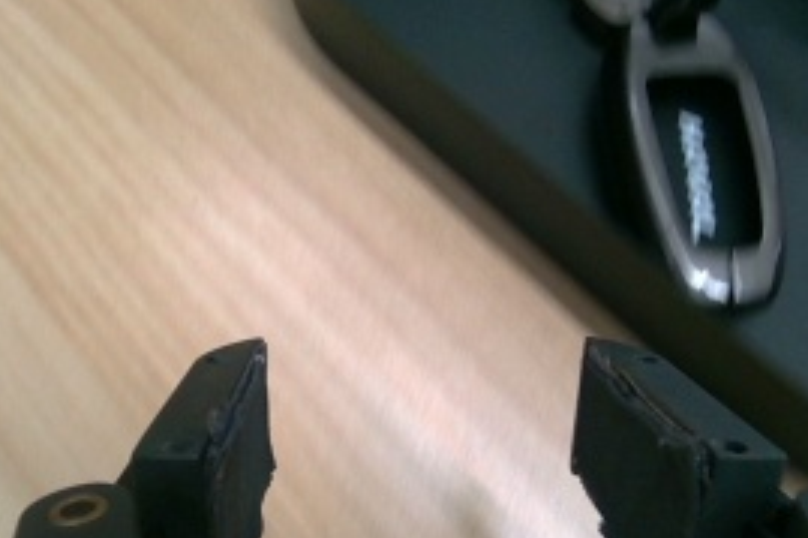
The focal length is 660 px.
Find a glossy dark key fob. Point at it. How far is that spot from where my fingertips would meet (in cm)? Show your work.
Where the fingertips would meet: pixel (420, 389), depth ≈ 11.2 cm
Glossy dark key fob: pixel (686, 112), depth ≈ 17.3 cm
Ahead = object depth - fingertip depth = 17.3 - 11.2 = 6.1 cm
Right of the fingertips ≈ 7.6 cm
Down from the fingertips ≈ -7.0 cm
Total distance = sqrt(ahead^2 + right^2 + down^2) = sqrt(6.1^2 + 7.6^2 + (-7.0)^2) = 12.0 cm
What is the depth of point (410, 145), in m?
0.189
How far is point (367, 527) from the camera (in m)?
0.151
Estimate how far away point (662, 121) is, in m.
0.173
